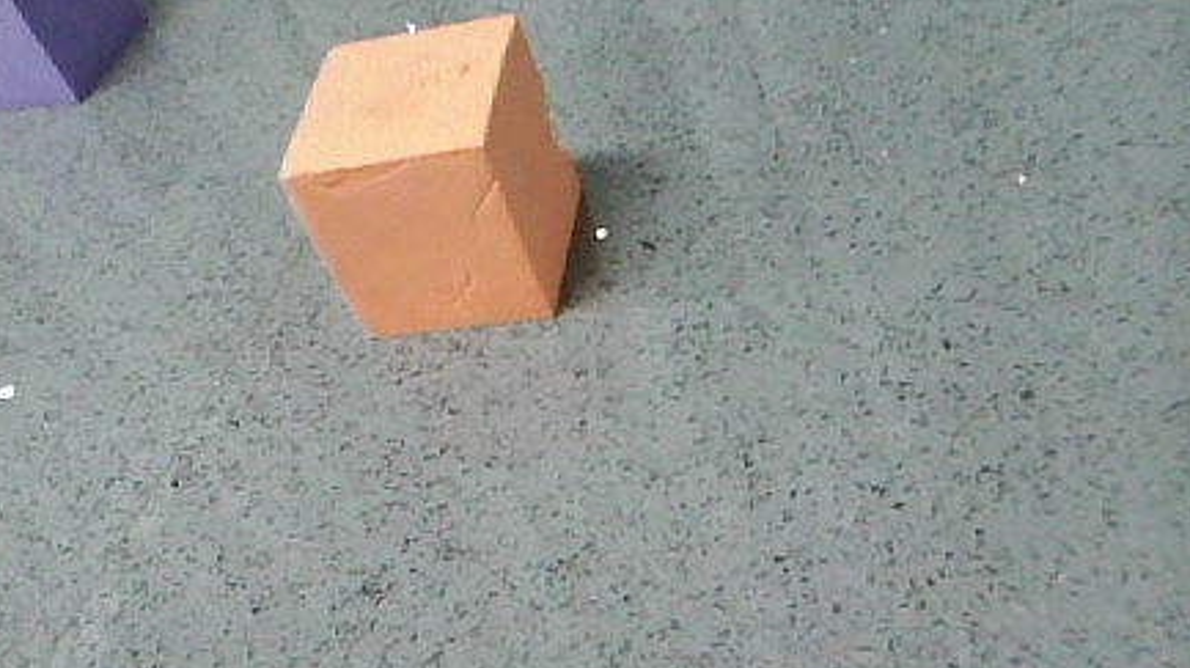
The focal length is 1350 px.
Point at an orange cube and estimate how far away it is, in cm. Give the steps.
Location: (427, 171)
Edge pixels: (404, 36), (456, 325)
Size in the image = √((456 - 404)² + (325 - 36)²) = 294 px
Real size ≈ 8.3 cm
Depth = focal length · real size / size in the image = 1350 · 8.3 / 294 = 38.1 cm
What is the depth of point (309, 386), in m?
0.402
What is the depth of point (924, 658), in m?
0.288
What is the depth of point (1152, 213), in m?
0.355
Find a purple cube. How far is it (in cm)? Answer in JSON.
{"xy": [17, 4], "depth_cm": 52.3}
